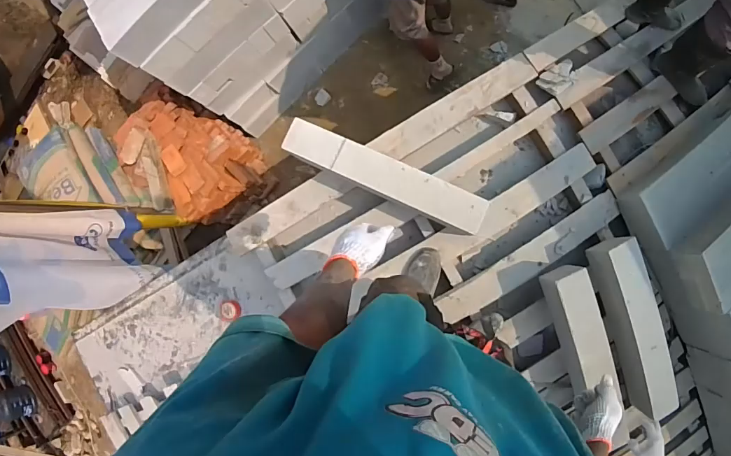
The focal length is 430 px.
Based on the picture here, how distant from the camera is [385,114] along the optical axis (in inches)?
101.61

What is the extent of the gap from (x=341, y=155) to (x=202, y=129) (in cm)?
145.1

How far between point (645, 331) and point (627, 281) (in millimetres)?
175

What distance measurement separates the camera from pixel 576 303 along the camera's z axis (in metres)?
1.097

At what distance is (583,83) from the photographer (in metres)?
1.329

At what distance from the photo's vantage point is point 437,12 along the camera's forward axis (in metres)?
2.376

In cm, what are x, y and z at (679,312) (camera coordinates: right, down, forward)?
(107.3, 32.3, 117.4)

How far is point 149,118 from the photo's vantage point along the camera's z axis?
2047 millimetres

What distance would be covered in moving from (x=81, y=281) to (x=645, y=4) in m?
2.346

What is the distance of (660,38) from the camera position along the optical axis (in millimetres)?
1308

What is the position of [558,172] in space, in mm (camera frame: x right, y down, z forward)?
(647, -175, 1338)

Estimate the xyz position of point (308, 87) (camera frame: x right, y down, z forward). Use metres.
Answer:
(-0.378, -0.923, 2.731)

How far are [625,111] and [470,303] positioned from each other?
0.918 m

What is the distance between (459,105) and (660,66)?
876 mm

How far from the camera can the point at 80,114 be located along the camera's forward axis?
3.170 metres

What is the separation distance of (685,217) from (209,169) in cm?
210.3

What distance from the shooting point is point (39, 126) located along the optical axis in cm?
266.3

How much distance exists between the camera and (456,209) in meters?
1.172
